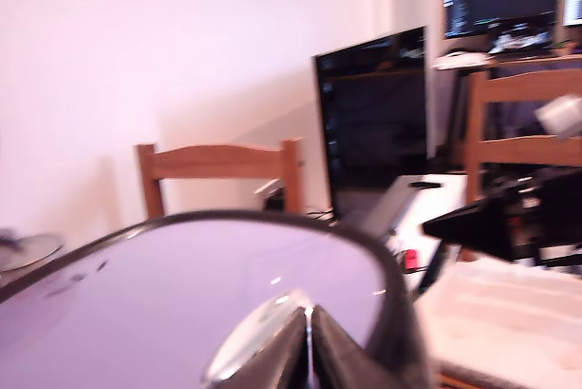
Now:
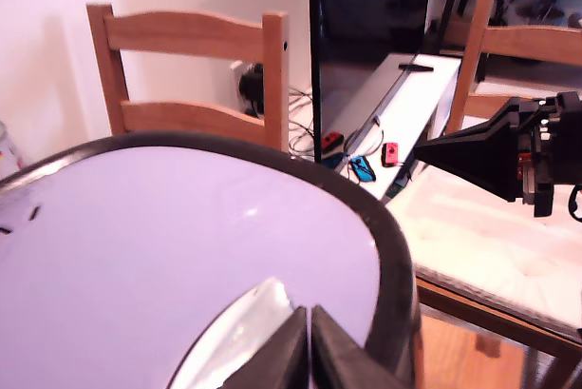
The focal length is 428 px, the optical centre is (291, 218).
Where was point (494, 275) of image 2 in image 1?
[532, 369]
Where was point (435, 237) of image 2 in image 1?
[465, 334]
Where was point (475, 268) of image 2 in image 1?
[511, 364]
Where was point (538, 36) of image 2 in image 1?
[531, 144]
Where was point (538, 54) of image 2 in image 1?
[534, 159]
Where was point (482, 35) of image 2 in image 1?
[477, 148]
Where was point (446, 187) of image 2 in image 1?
[470, 287]
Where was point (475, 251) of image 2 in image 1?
[509, 347]
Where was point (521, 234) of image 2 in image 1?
[554, 327]
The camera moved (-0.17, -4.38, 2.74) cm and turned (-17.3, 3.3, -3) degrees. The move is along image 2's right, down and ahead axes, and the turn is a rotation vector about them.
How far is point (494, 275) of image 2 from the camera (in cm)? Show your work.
Match in image 1: (532, 369)
Lens distortion: small
Corrected for the turn = (532, 369) rotated by (17.3, -3.3, 3) degrees = (483, 242)
Shift in y = 242 - 275 = -33 px
Pixels from centre = 242 - 218 = 24 px
Depth = (focal length * move down - pixels from centre * move ahead) / shift = (428 * (-4.38) - 24 * 2.74) / (-33) = (-1874.64 - 65.76) / (-33) = -1940.4 / (-33) = 58.8 cm
